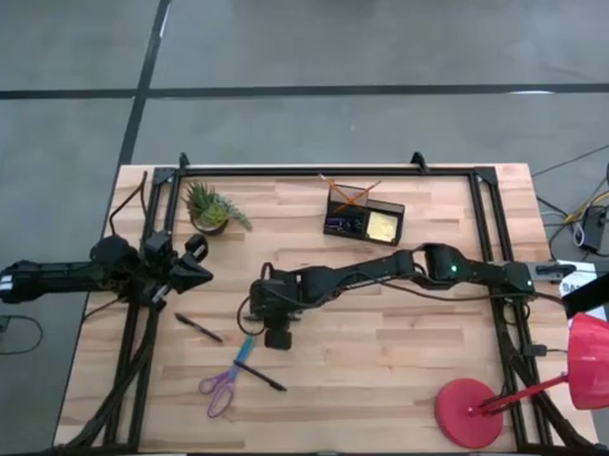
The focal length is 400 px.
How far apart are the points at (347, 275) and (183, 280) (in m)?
0.327
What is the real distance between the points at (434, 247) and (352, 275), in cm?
17.1
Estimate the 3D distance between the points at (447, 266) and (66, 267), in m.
0.777
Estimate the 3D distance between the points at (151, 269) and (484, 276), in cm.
67.0
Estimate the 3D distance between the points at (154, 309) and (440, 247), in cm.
55.6
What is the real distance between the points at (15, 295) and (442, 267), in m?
0.888
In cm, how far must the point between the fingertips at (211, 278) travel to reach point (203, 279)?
1.5
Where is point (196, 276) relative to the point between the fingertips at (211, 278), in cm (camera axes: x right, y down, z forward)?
-2.9, -0.3, -0.4
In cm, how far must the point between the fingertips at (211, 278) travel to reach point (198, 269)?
3.4
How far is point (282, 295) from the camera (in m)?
0.832
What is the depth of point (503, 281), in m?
0.862
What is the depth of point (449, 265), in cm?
76.2
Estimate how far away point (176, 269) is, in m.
0.790
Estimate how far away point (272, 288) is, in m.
0.817
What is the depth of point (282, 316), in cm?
92.0
